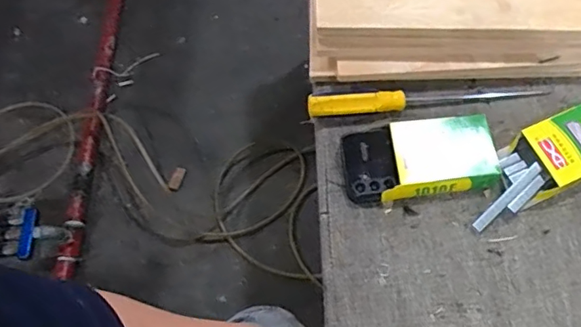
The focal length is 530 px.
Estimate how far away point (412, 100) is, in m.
0.613
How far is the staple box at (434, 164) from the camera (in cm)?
59.0
